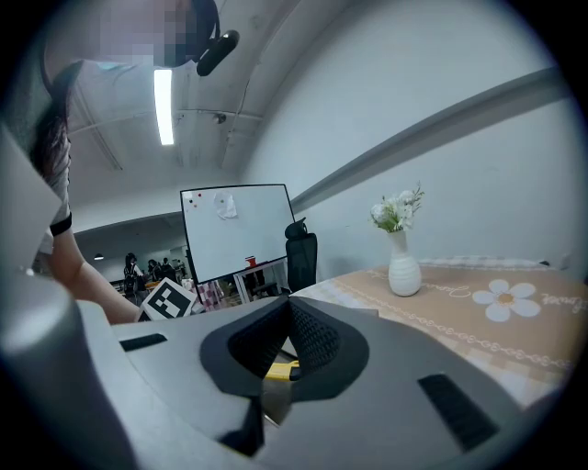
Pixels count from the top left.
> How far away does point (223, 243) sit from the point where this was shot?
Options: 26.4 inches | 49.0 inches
49.0 inches
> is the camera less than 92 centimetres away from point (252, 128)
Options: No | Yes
No
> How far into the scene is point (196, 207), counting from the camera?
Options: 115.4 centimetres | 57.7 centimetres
115.4 centimetres
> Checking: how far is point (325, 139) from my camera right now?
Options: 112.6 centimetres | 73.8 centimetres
112.6 centimetres
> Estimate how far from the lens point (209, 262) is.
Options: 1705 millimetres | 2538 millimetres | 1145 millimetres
1145 millimetres
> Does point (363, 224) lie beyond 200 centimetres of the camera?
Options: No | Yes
No
